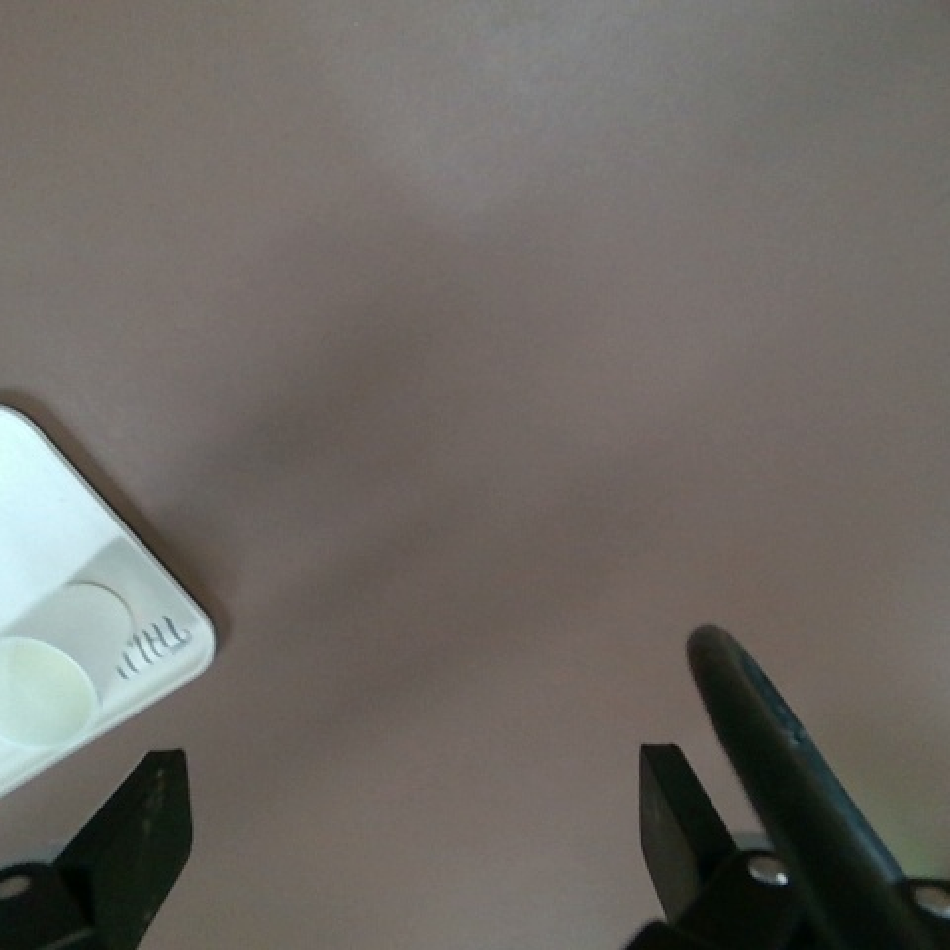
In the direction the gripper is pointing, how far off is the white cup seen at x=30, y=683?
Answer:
10.8 in
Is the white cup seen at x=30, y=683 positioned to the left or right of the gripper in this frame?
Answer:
Left
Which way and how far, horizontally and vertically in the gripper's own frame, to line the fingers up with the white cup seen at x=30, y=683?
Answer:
9.4 in to the left / 3.6 in down
